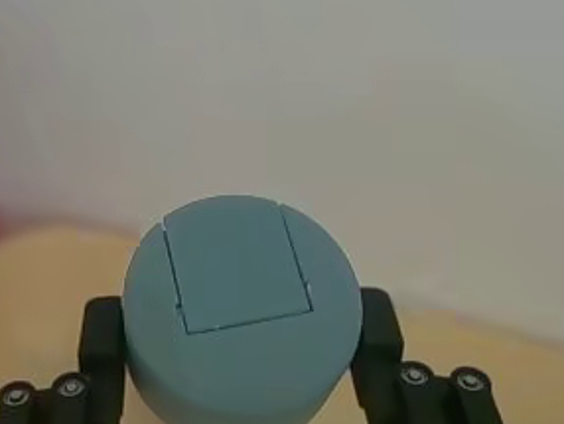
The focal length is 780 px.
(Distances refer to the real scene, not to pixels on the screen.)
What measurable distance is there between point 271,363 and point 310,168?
219 mm

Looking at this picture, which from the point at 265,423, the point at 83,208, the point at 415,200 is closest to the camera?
the point at 265,423

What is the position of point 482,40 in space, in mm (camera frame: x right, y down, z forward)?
(79, -69, 314)

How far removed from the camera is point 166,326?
0.160m

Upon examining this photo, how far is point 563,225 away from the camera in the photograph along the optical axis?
360 mm

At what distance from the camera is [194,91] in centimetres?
35.3

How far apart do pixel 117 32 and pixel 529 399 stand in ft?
0.898

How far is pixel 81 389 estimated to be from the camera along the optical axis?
0.142m

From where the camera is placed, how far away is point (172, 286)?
6.45 inches

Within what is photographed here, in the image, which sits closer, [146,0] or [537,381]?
[146,0]

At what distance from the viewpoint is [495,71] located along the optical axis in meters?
0.322

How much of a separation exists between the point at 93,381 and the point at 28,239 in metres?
0.254

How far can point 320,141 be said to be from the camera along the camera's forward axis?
0.360 metres

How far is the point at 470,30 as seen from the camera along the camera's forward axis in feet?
1.024

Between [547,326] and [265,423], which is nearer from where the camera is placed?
[265,423]

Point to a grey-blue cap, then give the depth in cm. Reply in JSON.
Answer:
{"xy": [235, 310], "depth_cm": 16.3}

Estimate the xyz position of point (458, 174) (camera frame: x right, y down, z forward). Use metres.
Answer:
(0.078, -0.017, 0.357)

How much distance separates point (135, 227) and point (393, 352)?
0.272m
